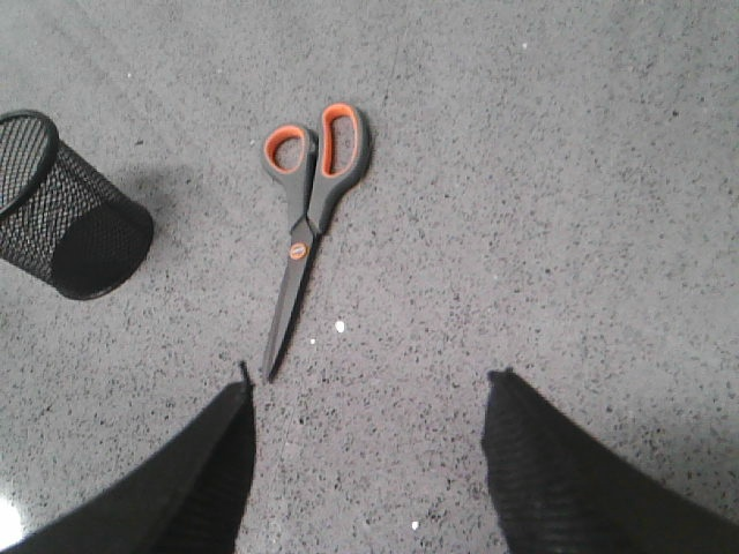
**Please report the distance between the fingertips and the scissors at (314, 185).**
26.2 centimeters

